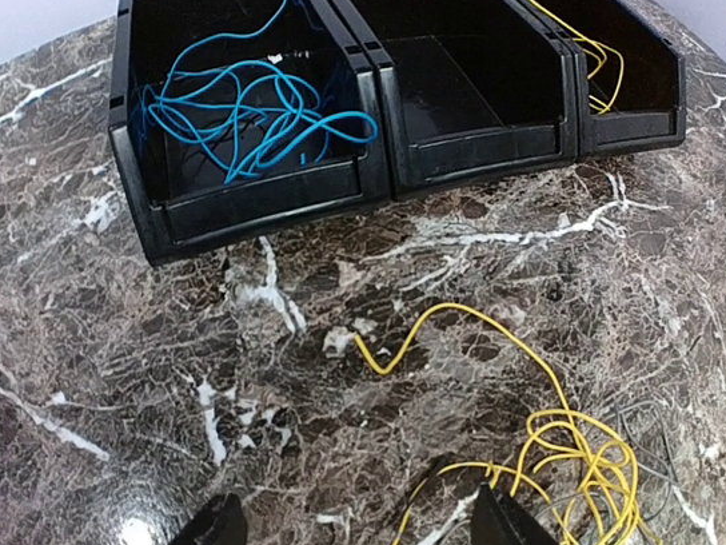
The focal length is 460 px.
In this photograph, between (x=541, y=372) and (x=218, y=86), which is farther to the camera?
(x=218, y=86)

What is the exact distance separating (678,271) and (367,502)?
0.785 ft

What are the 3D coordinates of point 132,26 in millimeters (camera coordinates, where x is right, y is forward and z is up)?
(-131, 213, 141)

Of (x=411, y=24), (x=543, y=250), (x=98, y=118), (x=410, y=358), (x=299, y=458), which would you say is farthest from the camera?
(x=411, y=24)

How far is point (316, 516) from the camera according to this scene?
0.18 m

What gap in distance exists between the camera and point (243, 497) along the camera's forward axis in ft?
0.58

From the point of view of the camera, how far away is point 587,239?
10.11 inches

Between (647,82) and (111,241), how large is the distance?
15.02 inches

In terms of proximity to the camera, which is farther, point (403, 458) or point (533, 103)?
point (533, 103)

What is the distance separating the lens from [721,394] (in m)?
0.21

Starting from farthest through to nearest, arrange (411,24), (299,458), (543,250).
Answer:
(411,24) → (543,250) → (299,458)

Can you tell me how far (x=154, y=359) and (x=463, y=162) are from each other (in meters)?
0.18

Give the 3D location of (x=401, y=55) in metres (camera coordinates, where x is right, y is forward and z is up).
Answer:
(0.030, 0.321, 0.164)

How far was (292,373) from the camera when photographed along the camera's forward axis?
20.5cm

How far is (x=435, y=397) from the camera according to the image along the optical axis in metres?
0.20

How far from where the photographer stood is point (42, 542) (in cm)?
15.1

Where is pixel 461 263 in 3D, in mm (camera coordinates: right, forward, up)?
(52, 240, 5)

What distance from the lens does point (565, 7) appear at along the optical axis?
330 millimetres

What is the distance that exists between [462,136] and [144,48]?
0.668 feet

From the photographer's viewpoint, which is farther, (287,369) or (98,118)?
(98,118)

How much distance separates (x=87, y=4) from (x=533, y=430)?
51.0 cm

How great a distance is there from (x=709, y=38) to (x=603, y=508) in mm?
685

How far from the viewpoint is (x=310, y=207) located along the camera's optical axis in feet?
0.70
